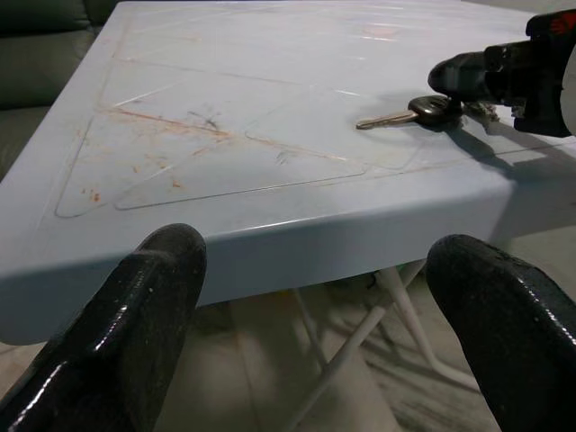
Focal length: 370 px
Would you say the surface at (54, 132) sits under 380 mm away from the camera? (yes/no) yes
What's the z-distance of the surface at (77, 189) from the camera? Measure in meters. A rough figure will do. 0.19 m
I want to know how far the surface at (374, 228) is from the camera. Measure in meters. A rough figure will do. 0.19 m
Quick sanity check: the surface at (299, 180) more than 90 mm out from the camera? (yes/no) yes
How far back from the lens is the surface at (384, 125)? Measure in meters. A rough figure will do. 0.26 m
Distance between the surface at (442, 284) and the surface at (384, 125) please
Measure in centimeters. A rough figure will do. 19 cm
